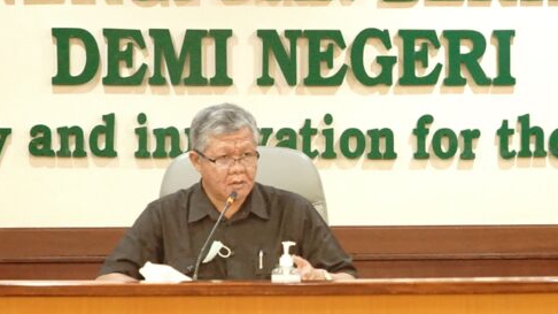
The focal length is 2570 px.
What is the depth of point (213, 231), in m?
5.975
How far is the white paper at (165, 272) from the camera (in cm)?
596.0
